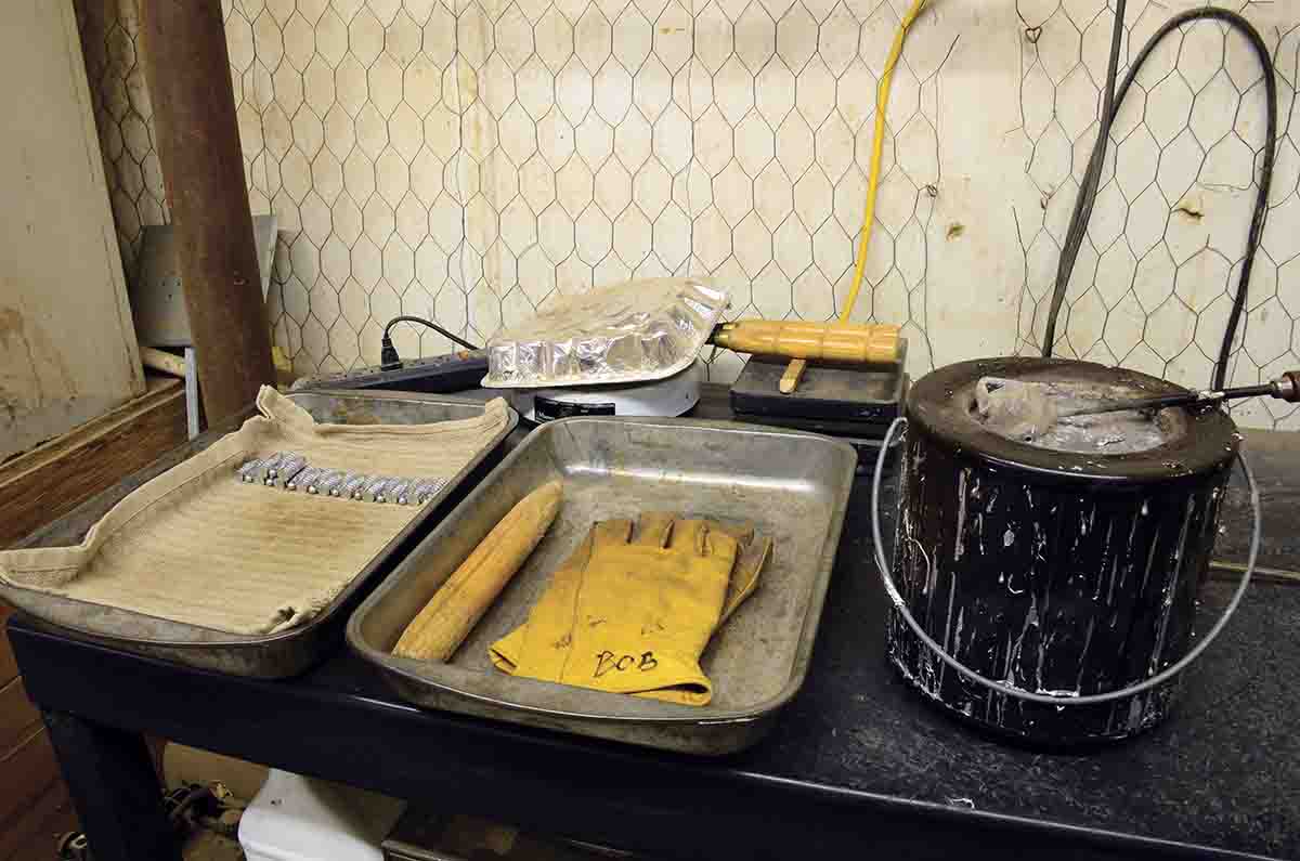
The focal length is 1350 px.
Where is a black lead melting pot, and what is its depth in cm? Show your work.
Pixel: (1052, 556)
Opposite edges: (1034, 740), (1070, 361)
Size in pixels = √((1070 - 1034)² + (740 - 361)²) = 381 px
Actual size ≈ 19.9 cm
Distance = focal length · actual size / size in pixels = 1350 · 19.9 / 381 = 70.5 cm
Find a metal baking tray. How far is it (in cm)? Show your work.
Pixel: (230, 644)
Opposite edges: (74, 633), (515, 414)
Size in pixels = √((515 - 74)² + (633 - 414)²) = 492 px
Actual size ≈ 29.6 cm
Distance = focal length · actual size / size in pixels = 1350 · 29.6 / 492 = 81.2 cm
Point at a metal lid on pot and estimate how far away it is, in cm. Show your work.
Pixel: (1079, 444)
Opposite edges: (908, 400), (1235, 446)
Size in pixels = √((1235 - 908)² + (446 - 400)²) = 330 px
Actual size ≈ 17.5 cm
Distance = focal length · actual size / size in pixels = 1350 · 17.5 / 330 = 71.6 cm
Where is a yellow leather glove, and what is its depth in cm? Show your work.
Pixel: (636, 608)
Opposite edges: (503, 670), (768, 543)
Size in pixels = √((768 - 503)² + (670 - 543)²) = 294 px
Actual size ≈ 18.3 cm
Distance = focal length · actual size / size in pixels = 1350 · 18.3 / 294 = 84.0 cm
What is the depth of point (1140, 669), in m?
0.710
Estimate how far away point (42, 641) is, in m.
0.873
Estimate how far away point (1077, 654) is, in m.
0.702
